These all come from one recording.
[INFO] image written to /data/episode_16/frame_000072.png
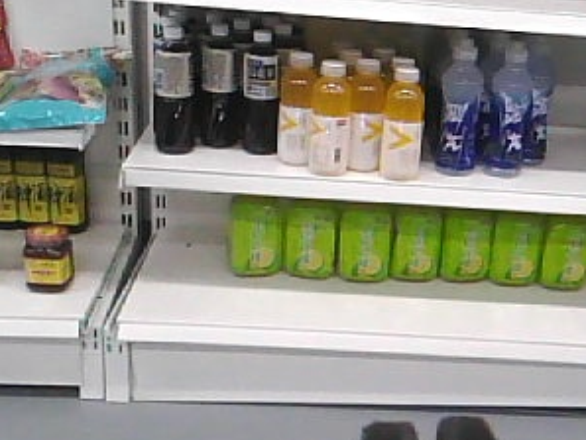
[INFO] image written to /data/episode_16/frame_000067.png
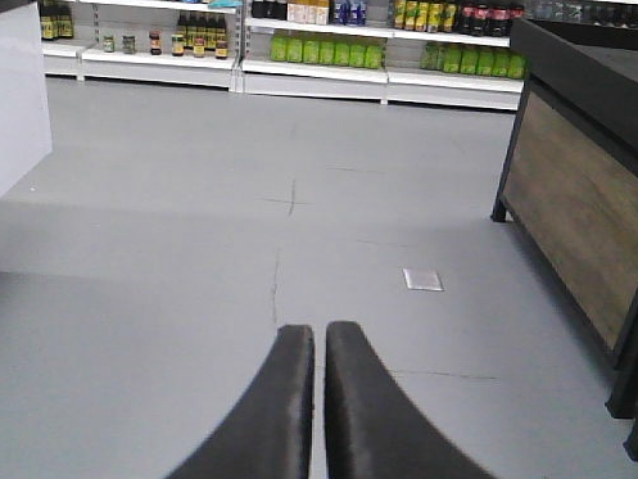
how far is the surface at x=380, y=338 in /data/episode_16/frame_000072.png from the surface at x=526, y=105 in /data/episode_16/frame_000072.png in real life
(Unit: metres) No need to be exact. That's roughly 0.5 metres.
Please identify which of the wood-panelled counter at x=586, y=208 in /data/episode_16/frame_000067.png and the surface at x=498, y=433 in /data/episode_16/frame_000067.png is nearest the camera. Closer: the surface at x=498, y=433 in /data/episode_16/frame_000067.png
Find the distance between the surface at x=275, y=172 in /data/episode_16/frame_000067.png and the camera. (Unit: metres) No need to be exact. I'd estimate 2.8 metres.
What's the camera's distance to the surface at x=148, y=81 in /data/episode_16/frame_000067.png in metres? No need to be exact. I'd estimate 3.9 metres.
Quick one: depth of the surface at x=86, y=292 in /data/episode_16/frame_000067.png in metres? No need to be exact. The surface at x=86, y=292 in /data/episode_16/frame_000067.png sits about 1.8 metres away.
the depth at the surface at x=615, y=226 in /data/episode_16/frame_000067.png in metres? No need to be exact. The depth is 1.6 metres.
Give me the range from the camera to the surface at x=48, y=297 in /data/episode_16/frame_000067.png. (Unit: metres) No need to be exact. Looks like 1.8 metres.
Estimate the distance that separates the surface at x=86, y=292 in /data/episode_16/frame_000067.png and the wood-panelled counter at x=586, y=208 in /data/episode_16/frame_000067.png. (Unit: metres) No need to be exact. I get 1.4 metres.
